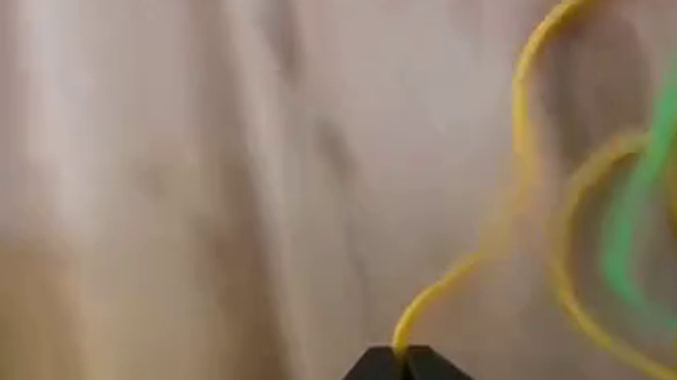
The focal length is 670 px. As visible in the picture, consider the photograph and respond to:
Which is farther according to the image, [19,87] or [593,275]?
[19,87]

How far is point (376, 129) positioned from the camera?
124 mm

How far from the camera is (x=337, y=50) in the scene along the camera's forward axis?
12.8cm

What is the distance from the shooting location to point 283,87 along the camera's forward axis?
0.129 meters

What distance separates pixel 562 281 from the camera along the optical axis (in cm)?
11.4

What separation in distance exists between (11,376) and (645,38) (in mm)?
132

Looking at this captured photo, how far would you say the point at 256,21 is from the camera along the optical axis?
0.433ft

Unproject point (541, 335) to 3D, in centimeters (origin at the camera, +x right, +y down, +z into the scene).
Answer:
(3.5, 2.5, 11.2)

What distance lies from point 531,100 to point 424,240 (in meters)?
0.031

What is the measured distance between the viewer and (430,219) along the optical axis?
0.393ft

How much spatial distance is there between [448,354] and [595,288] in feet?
0.091

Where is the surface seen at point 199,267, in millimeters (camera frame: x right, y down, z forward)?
(-26, 15, 124)

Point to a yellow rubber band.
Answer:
(574,199)

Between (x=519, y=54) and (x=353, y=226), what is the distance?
4.3 centimetres

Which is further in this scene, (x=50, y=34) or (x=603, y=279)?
(x=50, y=34)

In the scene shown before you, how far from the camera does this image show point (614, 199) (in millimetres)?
115

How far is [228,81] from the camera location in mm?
129

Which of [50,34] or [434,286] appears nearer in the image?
[434,286]
